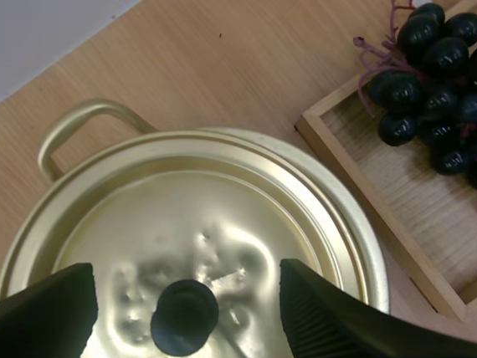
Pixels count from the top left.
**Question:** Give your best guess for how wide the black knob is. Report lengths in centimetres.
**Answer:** ~2.5 centimeters

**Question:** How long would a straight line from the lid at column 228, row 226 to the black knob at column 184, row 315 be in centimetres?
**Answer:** ~4.9 centimeters

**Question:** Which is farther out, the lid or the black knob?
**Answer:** the lid

